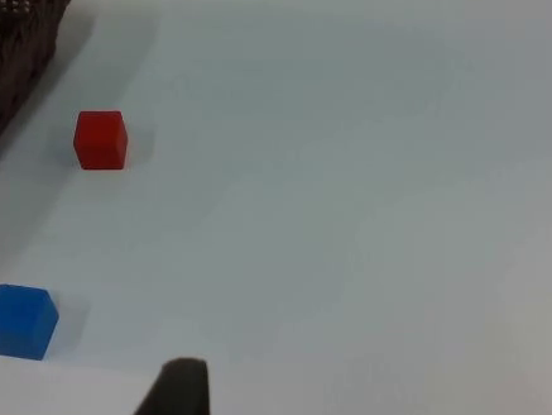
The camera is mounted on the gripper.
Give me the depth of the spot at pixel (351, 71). 59.4 cm
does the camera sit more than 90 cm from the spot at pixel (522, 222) no
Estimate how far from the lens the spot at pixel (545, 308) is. 45.9 cm
